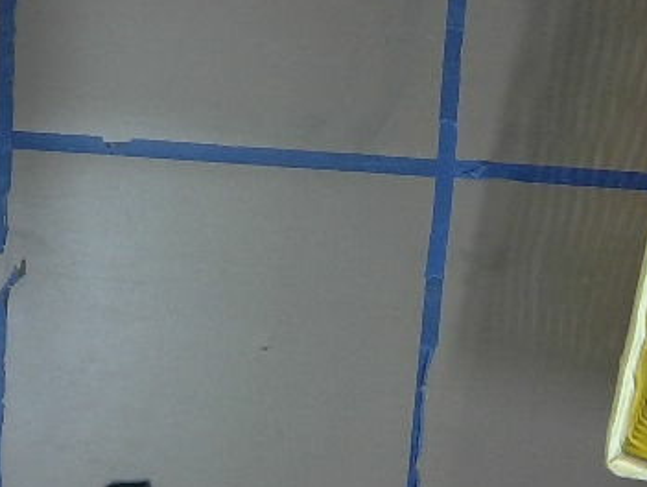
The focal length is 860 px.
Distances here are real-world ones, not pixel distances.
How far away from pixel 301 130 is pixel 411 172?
0.066 m

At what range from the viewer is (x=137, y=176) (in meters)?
0.476

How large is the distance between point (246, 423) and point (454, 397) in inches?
4.75

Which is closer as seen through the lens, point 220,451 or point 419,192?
point 419,192

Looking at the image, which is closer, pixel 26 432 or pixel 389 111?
pixel 389 111

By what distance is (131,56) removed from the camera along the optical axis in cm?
46.4

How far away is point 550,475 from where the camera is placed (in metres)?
0.503

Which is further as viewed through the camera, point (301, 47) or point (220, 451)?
point (220, 451)

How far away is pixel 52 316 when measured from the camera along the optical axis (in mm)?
492

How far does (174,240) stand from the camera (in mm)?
482

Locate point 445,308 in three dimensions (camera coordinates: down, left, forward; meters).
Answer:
(0.037, -0.069, 0.486)

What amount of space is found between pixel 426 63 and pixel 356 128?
5.2 centimetres

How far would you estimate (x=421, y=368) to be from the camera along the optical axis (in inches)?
19.41

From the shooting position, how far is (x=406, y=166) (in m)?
0.472

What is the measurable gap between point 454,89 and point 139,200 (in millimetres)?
185

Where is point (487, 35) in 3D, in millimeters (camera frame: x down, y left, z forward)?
(-113, -89, 457)

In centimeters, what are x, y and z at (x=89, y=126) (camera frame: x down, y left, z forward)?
(-6.5, 12.9, 47.1)

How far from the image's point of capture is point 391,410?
1.633 ft

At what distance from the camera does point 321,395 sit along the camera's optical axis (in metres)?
0.497

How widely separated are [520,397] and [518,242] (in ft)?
0.296

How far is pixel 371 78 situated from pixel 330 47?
0.028m
